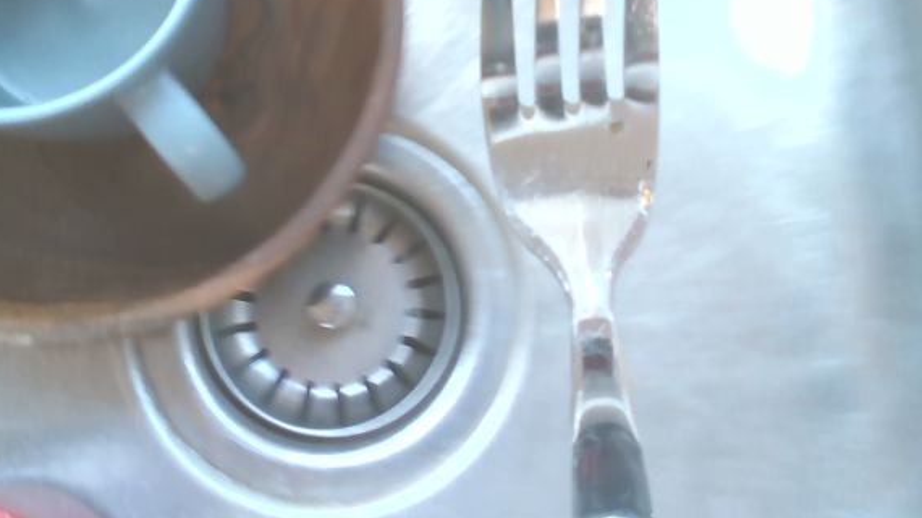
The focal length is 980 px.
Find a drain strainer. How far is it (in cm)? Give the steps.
Position in the image: (342, 342)
Opposite edges: (250, 413), (445, 248)
Size in pixels = sqrt((445 - 250)^2 + (413 - 248)^2) = 255 px
True size ≈ 7.1 cm
Distance = focal length * true size / size in pixels = 980 * 7.1 / 255 = 27.3 cm
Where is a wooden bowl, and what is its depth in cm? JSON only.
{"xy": [21, 238], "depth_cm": 25.4}
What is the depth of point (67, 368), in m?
0.269
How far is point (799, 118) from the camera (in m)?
0.294
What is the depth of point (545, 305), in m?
0.278
